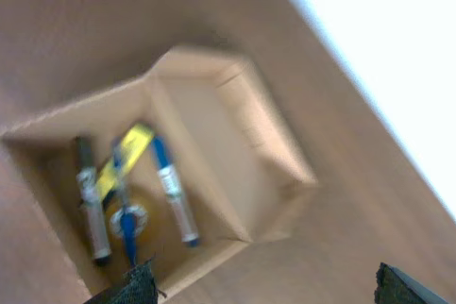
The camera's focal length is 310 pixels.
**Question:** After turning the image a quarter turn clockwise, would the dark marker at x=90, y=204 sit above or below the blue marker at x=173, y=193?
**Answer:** Above.

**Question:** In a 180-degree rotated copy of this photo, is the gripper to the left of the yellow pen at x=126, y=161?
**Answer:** Yes.

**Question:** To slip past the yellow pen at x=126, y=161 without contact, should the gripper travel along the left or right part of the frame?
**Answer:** Right.

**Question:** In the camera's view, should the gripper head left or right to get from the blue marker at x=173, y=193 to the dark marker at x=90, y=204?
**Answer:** Left.

